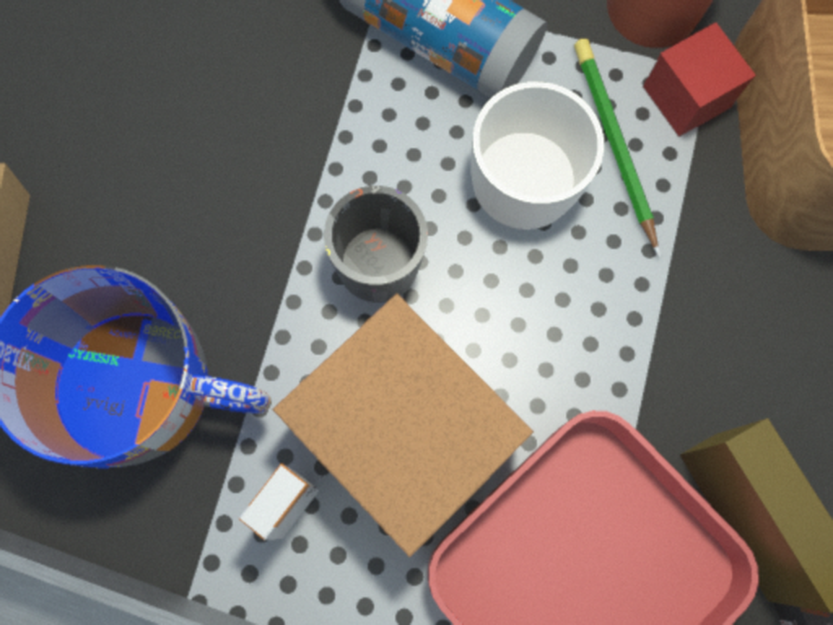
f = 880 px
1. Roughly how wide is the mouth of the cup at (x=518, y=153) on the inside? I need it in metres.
0.066
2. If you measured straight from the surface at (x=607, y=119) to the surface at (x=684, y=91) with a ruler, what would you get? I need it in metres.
0.047
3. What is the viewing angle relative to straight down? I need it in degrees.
14
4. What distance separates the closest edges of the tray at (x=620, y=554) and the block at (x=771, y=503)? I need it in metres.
0.004
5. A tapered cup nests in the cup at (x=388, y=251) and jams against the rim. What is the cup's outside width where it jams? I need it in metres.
0.047
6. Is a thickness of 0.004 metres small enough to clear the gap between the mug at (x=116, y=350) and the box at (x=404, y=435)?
yes
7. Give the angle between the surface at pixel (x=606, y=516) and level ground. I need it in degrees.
0
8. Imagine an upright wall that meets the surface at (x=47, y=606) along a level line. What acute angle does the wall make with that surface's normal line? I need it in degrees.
0
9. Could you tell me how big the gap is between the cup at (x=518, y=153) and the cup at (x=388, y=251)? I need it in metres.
0.040
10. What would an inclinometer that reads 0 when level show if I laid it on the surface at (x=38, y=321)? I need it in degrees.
88
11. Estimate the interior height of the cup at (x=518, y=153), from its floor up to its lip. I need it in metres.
0.051
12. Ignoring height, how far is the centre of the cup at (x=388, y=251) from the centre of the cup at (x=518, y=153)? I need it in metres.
0.104
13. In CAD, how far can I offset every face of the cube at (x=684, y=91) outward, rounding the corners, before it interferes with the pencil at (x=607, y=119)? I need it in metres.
0.024
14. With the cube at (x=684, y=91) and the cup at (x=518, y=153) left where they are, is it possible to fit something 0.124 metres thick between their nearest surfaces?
no
